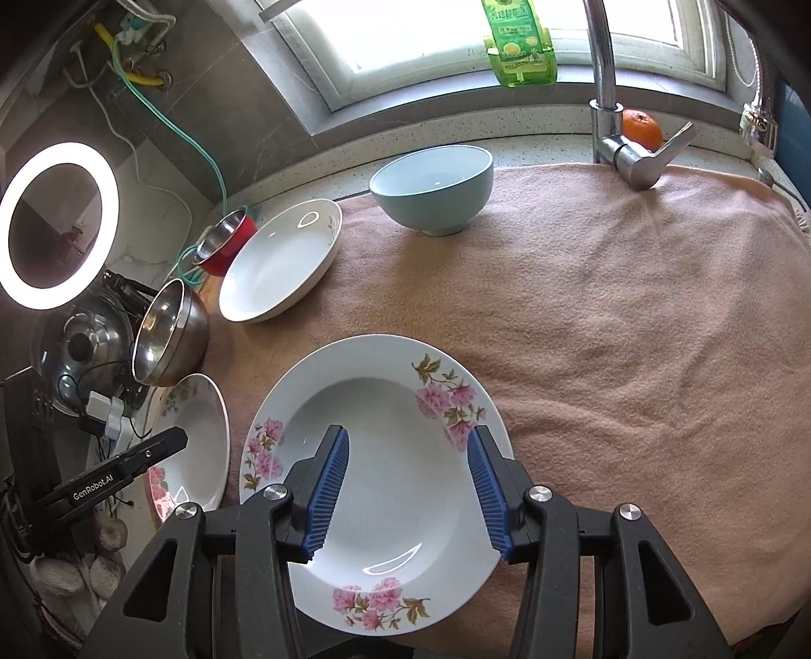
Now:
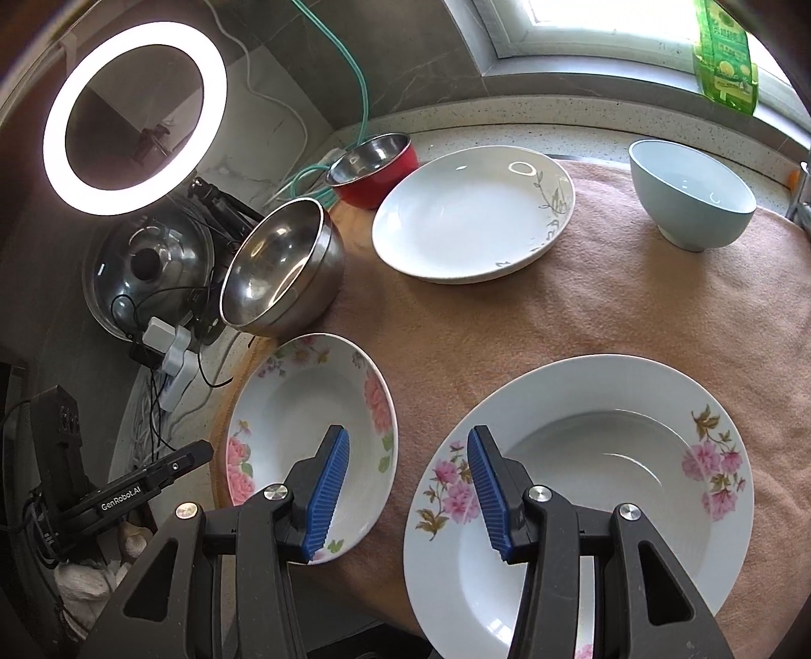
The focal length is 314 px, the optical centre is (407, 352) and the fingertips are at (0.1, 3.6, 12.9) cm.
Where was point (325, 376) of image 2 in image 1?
[201, 405]
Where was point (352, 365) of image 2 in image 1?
[208, 392]
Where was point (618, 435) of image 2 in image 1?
[365, 398]
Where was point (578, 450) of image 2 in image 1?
[339, 416]
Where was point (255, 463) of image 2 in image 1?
[169, 479]
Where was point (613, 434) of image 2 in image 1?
[360, 398]
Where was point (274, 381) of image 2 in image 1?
[172, 417]
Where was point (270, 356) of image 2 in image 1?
[166, 398]
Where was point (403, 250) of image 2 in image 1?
[238, 304]
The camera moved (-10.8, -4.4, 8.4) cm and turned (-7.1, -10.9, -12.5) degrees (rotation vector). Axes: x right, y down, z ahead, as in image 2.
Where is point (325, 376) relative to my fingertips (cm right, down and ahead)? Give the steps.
Match in image 1: (201, 405)
Lens distortion: too large to triangulate
Estimated depth ≈ 24.5 cm
Right of the camera ≈ -6.6 cm
Down from the camera ≈ 2.0 cm
Offset = (right, down, depth) − fingertips = (-6.6, 2.0, 24.5) − (0.1, 3.6, 12.9) = (-6.7, -1.6, 11.6) cm
Between the fingers? no
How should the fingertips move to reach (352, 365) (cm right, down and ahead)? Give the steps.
Match in image 1: (208, 392)
Lens distortion: too large to triangulate
Estimated depth ≈ 22.2 cm
Right of the camera = (x − centre x) × depth ÷ focal length = (352 − 407) × 22.2 ÷ 314 = -3.9 cm
Down from the camera = (y − centre y) × depth ÷ focal length = (365 − 352) × 22.2 ÷ 314 = 0.9 cm
Offset = (right, down, depth) − fingertips = (-3.9, 0.9, 22.2) − (0.1, 3.6, 12.9) = (-4.0, -2.7, 9.3) cm
Between the fingers? no
